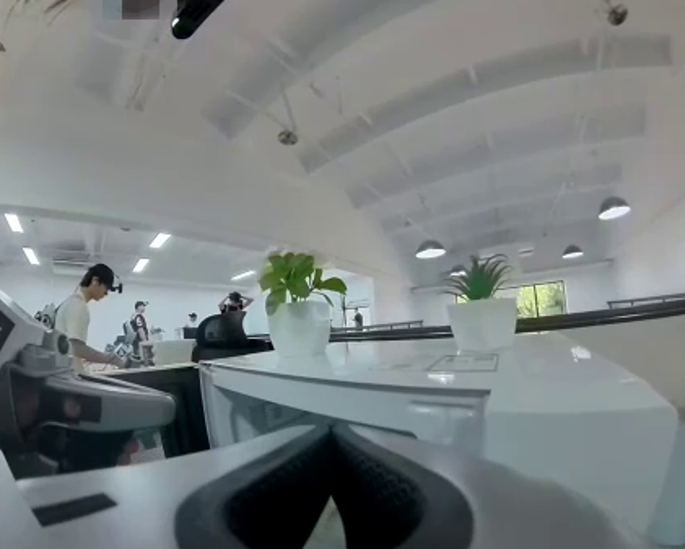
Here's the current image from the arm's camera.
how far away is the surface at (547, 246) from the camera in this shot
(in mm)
4201 mm
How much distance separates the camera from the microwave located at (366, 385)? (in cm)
14.9 cm
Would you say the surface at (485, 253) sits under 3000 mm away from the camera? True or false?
false
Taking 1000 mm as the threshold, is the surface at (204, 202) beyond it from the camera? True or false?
true
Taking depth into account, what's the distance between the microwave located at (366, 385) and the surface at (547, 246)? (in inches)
229.8 in
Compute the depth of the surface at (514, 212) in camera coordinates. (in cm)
408.9 cm
